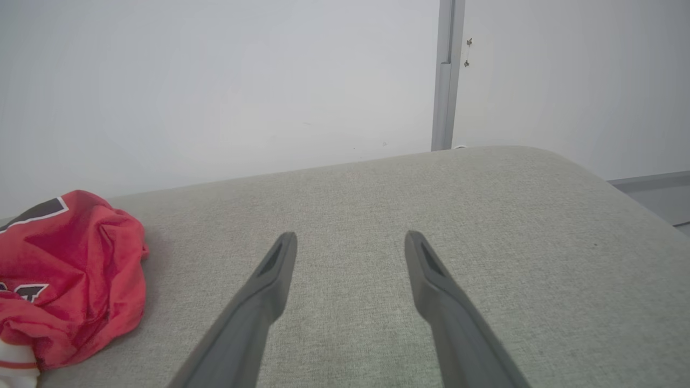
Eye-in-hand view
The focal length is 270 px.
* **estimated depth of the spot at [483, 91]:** 23.3 inches
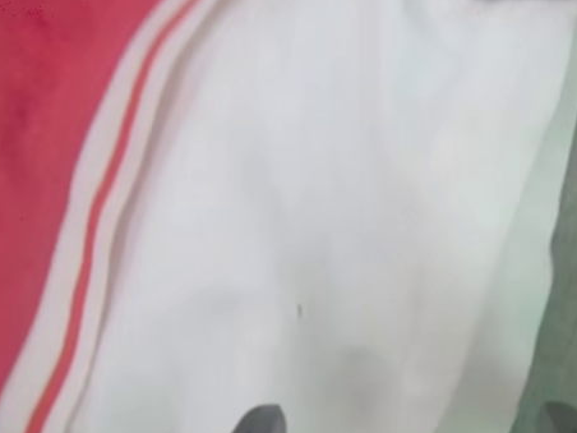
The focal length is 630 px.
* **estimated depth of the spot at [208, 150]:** 5.6 inches
